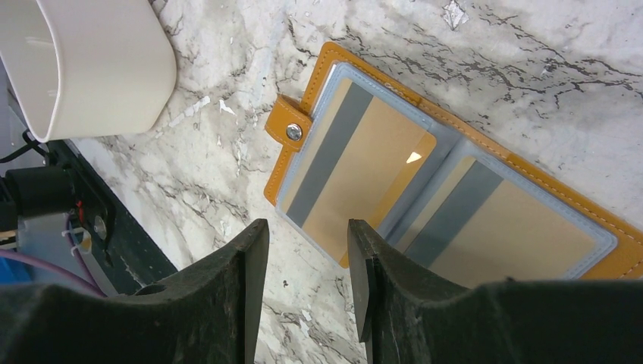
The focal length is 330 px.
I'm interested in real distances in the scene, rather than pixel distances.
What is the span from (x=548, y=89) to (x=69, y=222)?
0.59 m

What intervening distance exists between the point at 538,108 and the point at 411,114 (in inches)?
1.87

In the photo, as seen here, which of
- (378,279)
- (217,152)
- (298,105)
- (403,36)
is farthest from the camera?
(217,152)

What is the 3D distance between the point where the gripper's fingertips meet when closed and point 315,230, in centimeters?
3.4

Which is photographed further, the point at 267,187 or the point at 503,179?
the point at 267,187

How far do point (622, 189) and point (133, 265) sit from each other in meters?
0.42

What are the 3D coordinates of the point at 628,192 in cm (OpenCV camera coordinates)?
(10.6, 0.3, 11.3)

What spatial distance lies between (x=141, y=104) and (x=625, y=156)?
28.6cm

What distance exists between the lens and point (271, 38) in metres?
0.20

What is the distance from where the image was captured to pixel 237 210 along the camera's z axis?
243 millimetres

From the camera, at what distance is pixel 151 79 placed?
245mm

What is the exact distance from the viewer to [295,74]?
7.48 inches

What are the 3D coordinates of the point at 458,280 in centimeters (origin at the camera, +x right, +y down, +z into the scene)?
(5.9, 4.3, 14.4)

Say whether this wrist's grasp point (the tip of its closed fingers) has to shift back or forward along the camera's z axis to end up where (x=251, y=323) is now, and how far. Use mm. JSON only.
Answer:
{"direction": "back", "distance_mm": 40}

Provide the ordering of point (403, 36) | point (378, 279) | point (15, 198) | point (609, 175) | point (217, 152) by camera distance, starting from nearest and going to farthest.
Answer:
point (378, 279)
point (609, 175)
point (403, 36)
point (217, 152)
point (15, 198)

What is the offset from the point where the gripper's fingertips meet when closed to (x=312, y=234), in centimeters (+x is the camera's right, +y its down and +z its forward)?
(0.1, 1.0, 3.5)

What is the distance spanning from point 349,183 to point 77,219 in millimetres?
454

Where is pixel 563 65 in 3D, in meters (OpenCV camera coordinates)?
(0.087, -0.043, 0.118)

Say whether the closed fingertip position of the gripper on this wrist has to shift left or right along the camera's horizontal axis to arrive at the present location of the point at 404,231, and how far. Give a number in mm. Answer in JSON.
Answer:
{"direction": "right", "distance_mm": 45}

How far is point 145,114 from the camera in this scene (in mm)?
262

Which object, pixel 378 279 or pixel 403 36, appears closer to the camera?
pixel 378 279

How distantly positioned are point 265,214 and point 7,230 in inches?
13.62

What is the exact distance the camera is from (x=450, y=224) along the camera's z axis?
0.464 ft

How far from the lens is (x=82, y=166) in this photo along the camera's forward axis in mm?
417

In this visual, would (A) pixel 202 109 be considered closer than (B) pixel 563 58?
No

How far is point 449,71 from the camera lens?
5.55 inches

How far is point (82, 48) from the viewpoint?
0.21m
